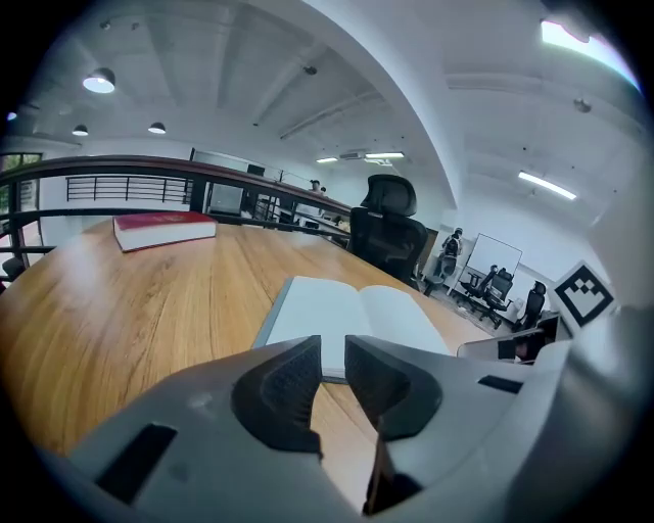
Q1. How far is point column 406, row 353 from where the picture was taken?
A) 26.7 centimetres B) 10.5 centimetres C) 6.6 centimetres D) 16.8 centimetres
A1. C

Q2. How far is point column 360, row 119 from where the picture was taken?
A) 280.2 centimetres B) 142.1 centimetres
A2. A

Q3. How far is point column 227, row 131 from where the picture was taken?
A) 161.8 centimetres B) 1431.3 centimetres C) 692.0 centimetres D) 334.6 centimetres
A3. D

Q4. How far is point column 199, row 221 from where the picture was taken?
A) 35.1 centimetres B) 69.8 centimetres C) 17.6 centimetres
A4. A

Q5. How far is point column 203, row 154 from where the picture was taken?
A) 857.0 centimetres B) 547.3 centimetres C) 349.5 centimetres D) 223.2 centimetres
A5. C

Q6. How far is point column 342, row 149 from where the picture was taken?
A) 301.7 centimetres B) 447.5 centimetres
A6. B

